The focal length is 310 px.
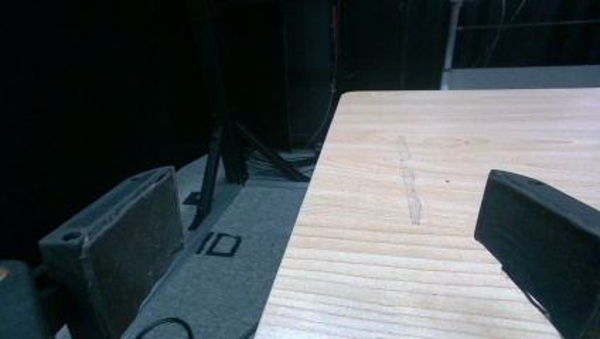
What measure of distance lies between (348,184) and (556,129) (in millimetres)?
251

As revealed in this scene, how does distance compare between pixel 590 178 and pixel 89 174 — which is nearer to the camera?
pixel 590 178

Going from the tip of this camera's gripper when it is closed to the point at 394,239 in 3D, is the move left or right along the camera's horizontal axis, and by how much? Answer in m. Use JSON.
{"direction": "right", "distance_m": 0.051}

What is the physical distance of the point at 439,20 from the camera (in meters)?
1.392

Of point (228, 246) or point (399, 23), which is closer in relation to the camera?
point (228, 246)

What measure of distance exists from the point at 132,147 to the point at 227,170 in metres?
0.399

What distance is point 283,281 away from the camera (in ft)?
0.570

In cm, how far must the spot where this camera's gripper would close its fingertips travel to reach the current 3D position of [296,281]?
8.2

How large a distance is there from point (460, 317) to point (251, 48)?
1.457m

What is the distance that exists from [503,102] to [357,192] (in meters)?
0.306

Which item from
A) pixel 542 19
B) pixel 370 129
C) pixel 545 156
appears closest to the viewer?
pixel 545 156

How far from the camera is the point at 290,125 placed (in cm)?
159.6

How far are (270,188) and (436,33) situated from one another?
3.457 feet

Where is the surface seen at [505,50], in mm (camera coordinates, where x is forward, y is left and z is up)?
(1431, -966, 564)

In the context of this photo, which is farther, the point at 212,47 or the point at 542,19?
the point at 542,19

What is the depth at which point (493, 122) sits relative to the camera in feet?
1.165

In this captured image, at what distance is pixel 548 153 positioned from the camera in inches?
11.07

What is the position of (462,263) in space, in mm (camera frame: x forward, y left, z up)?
(175, -93, -54)

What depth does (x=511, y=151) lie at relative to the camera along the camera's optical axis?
0.288m

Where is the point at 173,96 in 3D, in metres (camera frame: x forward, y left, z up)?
(1.313, 0.544, 0.314)

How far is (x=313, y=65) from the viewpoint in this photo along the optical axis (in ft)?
4.777

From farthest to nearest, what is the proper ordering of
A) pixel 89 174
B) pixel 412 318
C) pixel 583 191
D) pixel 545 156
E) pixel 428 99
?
pixel 89 174
pixel 428 99
pixel 545 156
pixel 583 191
pixel 412 318

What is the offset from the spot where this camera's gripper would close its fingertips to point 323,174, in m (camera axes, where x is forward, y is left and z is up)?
(0.165, -0.011, 0.003)

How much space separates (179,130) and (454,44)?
1.323 meters

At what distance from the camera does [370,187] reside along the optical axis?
0.253m

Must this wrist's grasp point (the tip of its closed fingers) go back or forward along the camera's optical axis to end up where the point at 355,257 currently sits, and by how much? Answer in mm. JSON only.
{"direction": "forward", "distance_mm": 72}

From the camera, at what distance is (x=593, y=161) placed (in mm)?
262
